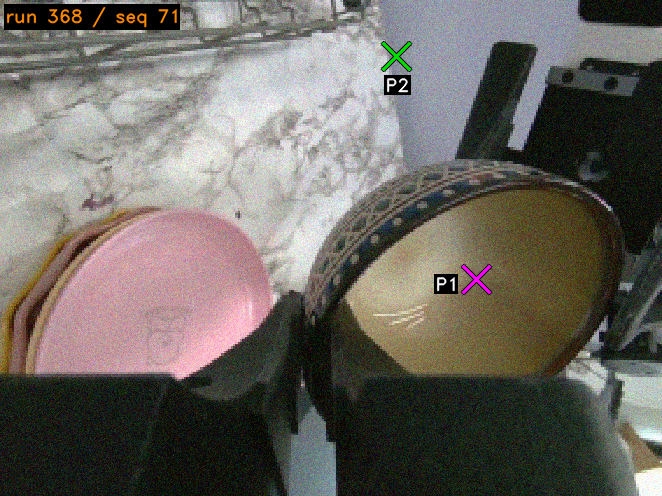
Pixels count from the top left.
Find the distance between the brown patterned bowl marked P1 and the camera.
Approximately 173 mm

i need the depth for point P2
Approximately 737 mm

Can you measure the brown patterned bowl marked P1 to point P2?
Approximately 677 mm

